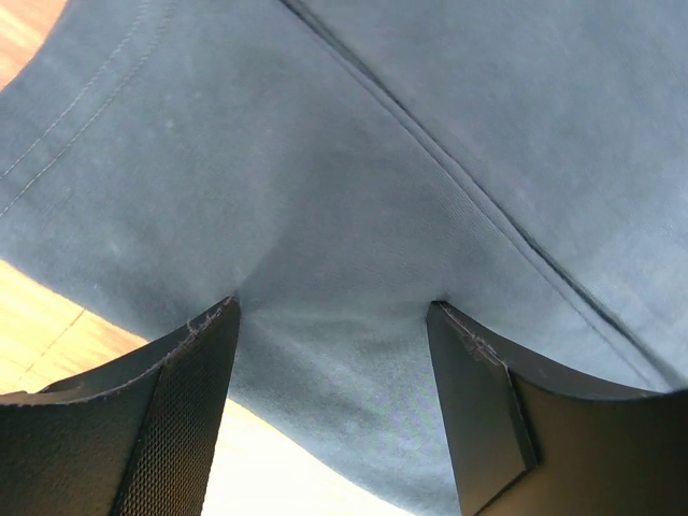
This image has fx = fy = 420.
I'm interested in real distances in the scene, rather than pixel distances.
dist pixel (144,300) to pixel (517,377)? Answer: ~125 mm
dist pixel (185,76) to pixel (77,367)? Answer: ~118 mm
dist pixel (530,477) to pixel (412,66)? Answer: ~110 mm
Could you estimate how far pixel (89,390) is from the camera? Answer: ~73 mm
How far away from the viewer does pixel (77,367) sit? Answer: ~162 mm
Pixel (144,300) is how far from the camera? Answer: ~149 mm
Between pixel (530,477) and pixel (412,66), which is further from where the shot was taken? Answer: Pixel (412,66)
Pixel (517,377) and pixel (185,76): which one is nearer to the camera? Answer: Pixel (517,377)
